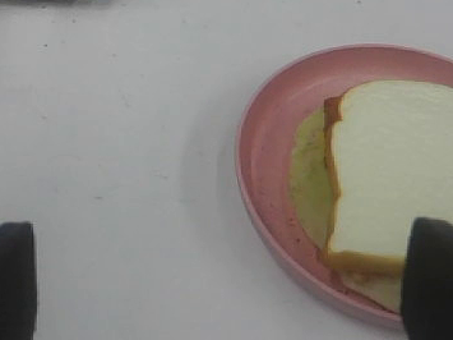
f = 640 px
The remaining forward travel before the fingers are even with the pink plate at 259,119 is 30.4 centimeters.
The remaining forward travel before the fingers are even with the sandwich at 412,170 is 23.2 centimeters.
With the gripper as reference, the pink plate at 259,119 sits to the right.
